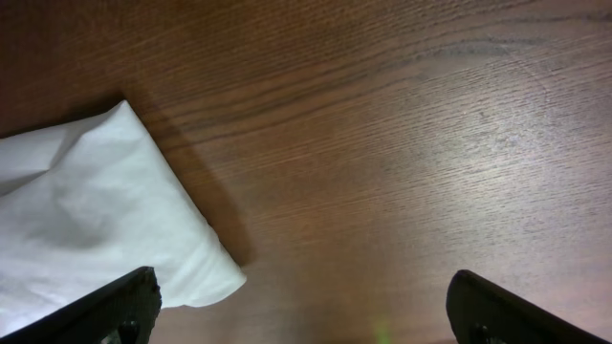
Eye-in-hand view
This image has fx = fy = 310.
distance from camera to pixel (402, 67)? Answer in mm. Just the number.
175

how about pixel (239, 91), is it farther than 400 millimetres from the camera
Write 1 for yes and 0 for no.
0

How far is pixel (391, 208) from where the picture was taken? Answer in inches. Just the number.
9.0

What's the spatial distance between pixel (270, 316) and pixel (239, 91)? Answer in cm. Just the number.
22.7

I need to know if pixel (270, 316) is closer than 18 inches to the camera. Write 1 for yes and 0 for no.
1

